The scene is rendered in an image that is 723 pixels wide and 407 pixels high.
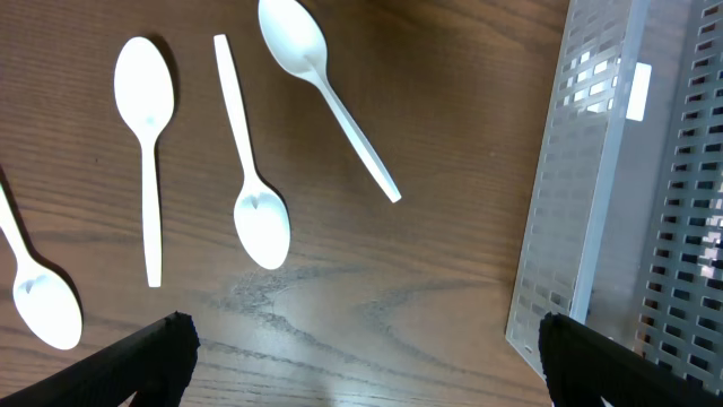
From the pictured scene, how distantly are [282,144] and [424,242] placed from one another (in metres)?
0.13

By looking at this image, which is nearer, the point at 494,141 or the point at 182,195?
the point at 182,195

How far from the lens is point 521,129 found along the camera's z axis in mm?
284

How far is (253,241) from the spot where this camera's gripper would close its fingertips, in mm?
186

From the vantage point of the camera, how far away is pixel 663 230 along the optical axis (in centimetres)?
28.3

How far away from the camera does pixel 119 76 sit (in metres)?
0.24

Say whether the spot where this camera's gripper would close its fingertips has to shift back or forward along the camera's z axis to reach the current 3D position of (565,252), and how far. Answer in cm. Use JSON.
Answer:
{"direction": "forward", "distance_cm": 13.4}

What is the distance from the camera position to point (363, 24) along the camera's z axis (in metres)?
0.27

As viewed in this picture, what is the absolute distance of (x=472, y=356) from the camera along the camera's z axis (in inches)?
11.37

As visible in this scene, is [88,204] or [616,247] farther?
[616,247]

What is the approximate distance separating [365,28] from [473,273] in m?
0.20

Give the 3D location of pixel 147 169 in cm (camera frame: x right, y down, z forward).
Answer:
(-15.1, -2.4, 25.3)

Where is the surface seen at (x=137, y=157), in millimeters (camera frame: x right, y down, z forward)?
(-158, -32, 253)

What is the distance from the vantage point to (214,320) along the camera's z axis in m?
0.27

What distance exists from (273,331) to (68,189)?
17.3 centimetres

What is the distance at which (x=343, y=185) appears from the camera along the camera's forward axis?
271 mm

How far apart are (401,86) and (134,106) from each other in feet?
0.61

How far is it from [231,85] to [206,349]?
0.19 meters

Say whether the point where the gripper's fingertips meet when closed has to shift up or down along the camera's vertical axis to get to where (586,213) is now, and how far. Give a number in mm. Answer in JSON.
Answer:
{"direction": "up", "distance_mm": 29}

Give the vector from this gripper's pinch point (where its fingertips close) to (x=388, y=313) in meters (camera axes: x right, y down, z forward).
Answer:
(0.019, 0.049, 0.184)

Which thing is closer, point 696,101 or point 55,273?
point 55,273

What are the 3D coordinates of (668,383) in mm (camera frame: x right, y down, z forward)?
(50, 30, 60)

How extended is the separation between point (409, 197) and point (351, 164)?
1.95 inches

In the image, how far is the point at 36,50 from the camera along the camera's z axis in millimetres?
243

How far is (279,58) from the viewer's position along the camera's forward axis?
0.26 metres
